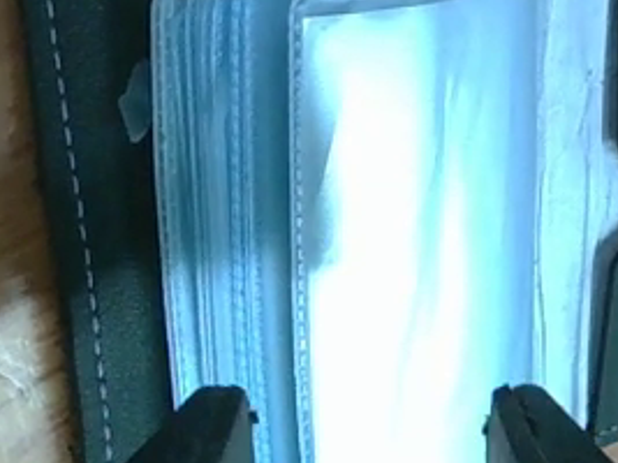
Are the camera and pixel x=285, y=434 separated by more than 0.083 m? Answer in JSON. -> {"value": true}
